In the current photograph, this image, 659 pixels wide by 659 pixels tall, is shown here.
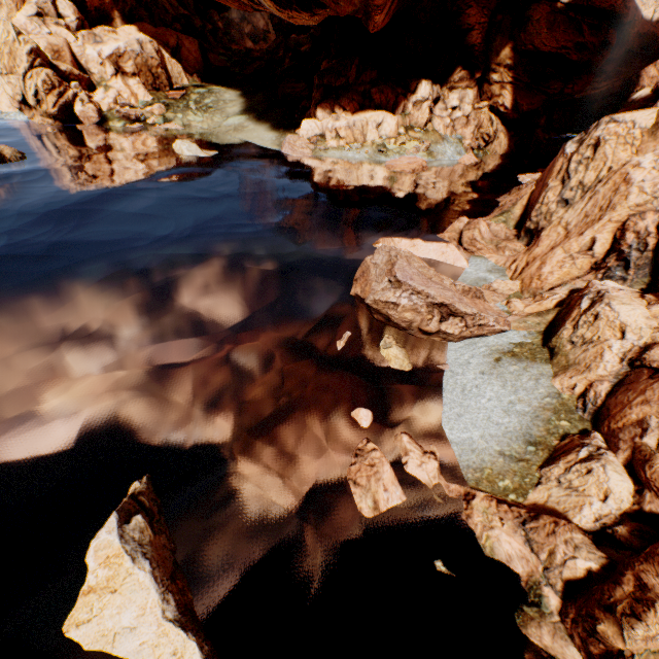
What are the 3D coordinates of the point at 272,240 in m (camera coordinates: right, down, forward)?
(-2.98, -4.64, 17.17)

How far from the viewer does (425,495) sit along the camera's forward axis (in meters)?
7.46

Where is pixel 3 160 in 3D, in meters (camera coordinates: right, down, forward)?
(-23.86, -12.40, 24.12)

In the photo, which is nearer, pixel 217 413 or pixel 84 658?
pixel 84 658

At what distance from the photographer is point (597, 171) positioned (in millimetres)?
13531

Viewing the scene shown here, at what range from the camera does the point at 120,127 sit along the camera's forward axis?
37812 millimetres

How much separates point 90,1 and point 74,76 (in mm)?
13545

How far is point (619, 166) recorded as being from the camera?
12789 millimetres

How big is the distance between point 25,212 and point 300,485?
21.2m

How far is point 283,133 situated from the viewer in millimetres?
36781

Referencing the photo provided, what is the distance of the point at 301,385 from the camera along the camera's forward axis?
31.7 ft

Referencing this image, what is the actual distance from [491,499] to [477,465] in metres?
0.86

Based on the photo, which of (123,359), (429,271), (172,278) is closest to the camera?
(123,359)

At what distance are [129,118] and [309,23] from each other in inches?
912

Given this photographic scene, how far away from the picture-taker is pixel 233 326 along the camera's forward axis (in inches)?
456

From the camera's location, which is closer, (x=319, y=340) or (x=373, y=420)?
(x=373, y=420)

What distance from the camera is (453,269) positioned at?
16219 mm

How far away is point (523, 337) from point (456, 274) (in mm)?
5516

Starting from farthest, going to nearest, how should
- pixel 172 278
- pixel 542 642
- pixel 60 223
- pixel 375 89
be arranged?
pixel 375 89, pixel 60 223, pixel 172 278, pixel 542 642

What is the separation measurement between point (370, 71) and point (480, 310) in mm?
36856

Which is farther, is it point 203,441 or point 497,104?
point 497,104

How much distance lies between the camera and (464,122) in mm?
38281

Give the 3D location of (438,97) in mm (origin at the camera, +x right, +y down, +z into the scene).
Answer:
(12343, -26382, 37438)
